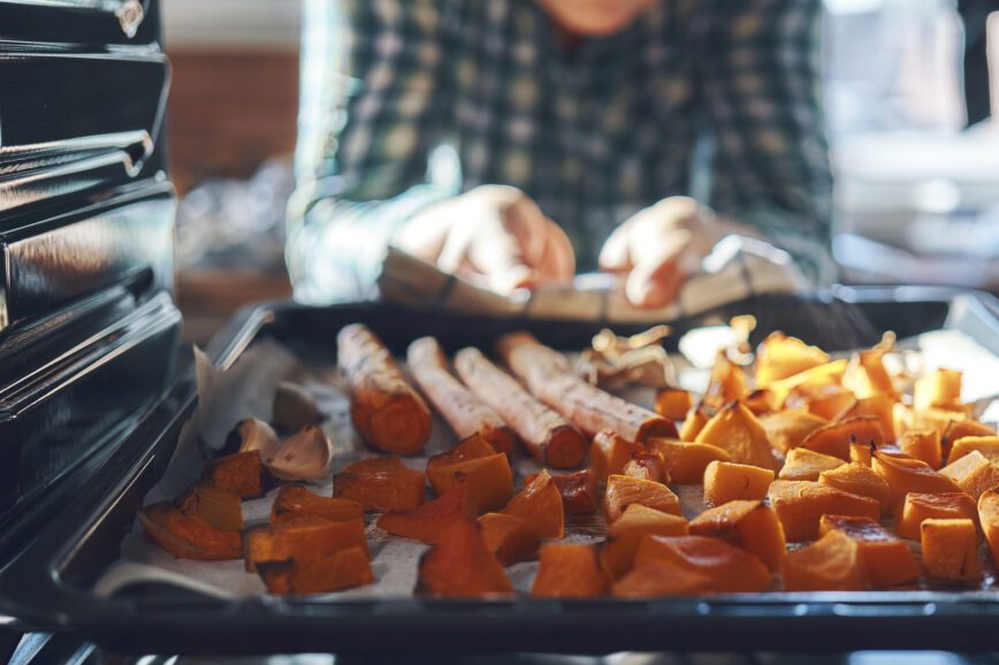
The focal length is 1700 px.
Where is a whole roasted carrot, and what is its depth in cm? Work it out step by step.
Position in the image: (577, 391)
Opposite edges: (498, 344), (676, 436)
Span in the image = √((676 − 498)² + (436 − 344)²) = 200 px
Actual span ≈ 10.0 cm
Distance = focal length × actual span / span in the image = 1700 × 10.0 / 200 = 85.0 cm
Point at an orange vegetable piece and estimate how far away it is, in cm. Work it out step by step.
Position in the image: (707, 563)
Opposite edges: (639, 543), (772, 580)
Span in the image = √((772 − 639)² + (580 − 543)²) = 138 px
Actual span ≈ 5.3 cm
Distance = focal length × actual span / span in the image = 1700 × 5.3 / 138 = 65.3 cm
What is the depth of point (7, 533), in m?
0.68
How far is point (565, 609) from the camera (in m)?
0.60
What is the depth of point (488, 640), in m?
0.60
